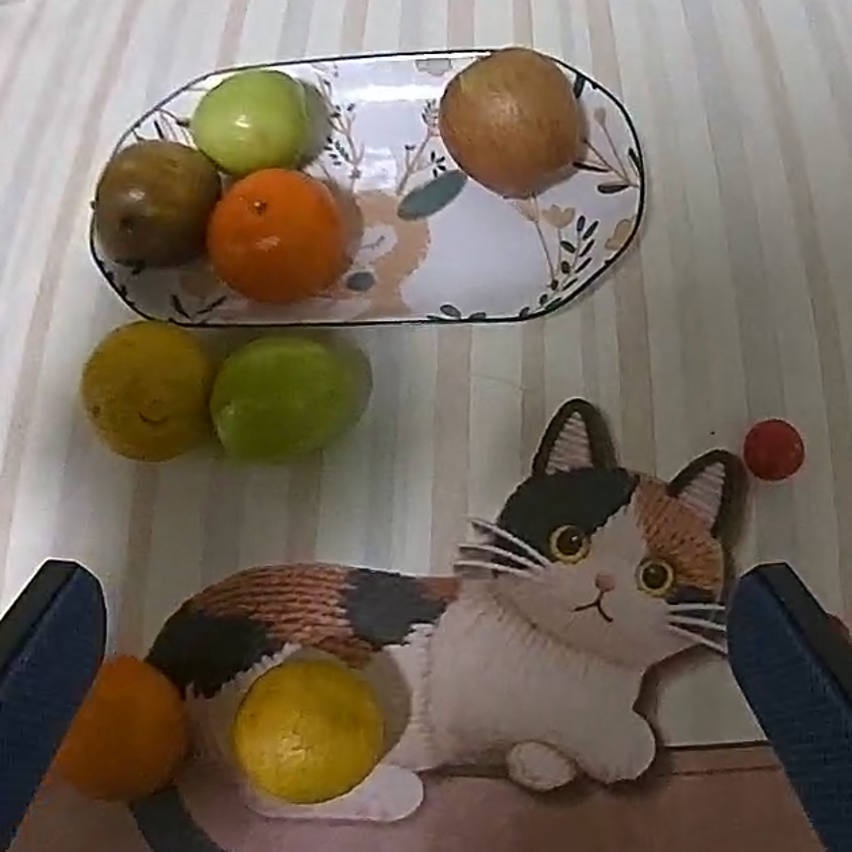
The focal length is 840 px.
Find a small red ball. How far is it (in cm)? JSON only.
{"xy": [774, 450], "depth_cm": 32.6}
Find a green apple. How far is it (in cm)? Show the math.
Pixel: (286, 394)
Edge pixels: (290, 332), (290, 458)
Apparent span = 458 − 332 = 126 px
Physical span ≈ 5.2 cm
Distance from the camera = focal length × physical span / apparent span = 840 × 5.2 / 126 = 34.7 cm
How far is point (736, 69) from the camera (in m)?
0.430
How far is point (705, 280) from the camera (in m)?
0.382
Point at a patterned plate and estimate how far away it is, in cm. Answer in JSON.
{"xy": [444, 249], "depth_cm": 39.9}
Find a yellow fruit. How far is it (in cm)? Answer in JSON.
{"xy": [309, 743], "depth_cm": 27.6}
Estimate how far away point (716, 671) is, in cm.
31.0
